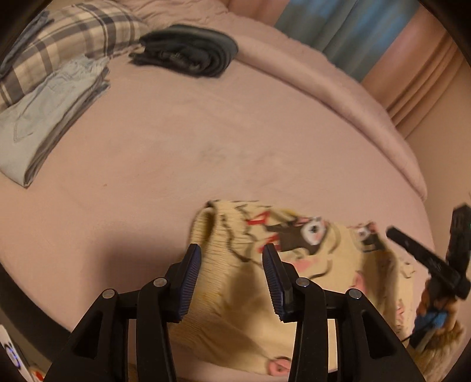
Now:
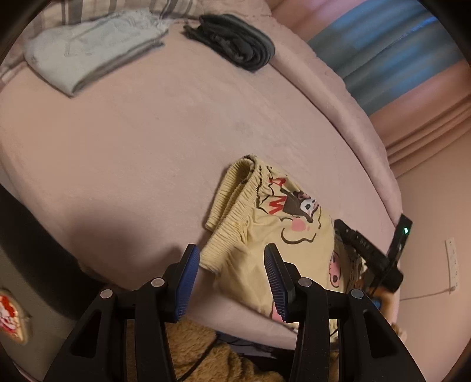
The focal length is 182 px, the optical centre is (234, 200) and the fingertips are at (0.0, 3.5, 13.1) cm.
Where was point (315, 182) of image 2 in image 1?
[318, 187]
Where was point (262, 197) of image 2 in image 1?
[241, 248]
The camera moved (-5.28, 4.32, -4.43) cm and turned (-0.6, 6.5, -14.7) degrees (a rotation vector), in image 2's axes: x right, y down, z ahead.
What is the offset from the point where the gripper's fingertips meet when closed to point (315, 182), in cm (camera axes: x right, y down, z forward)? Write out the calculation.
In image 1: (318, 187)
Lens distortion: too large to triangulate
Estimated depth ≈ 32.9 cm
Right of the camera ≈ 15.9 cm
Down from the camera ≈ -3.5 cm
Offset = (right, down, depth) - fingertips = (15.9, -3.5, 32.9) - (0.0, 3.5, 13.1) = (15.9, -7.0, 19.8) cm
If I closed now, would that point be between the fingertips? no
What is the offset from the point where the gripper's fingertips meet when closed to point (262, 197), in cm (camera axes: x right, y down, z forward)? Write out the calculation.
In image 1: (241, 248)
Lens distortion: small
Without the rotation = (241, 248) rotated by (0.6, -6.5, 14.7) degrees = (208, 244)
Parallax in x = 208 - 262 = -54 px
Pixels from centre = 208 - 234 = -26 px
Depth = (focal length × move right - pixels from centre × move ahead) / parallax = (182 × (-5.28) - (-26) × (-4.43)) / (-54) = (-960.96 - 115.18) / (-54) = -1076.14 / (-54) = 19.9 cm
Right of the camera = (x - centre x) × depth / focal length = (262 - 234) × 19.9 / 182 = 3.1 cm
Down from the camera = (y - centre y) × depth / focal length = (197 - 200) × 19.9 / 182 = -0.3 cm
Offset = (right, down, depth) - fingertips = (3.1, -0.3, 19.9) - (0.0, 3.5, 13.1) = (3.1, -3.8, 6.8) cm
If I closed now, would that point be between the fingertips? no
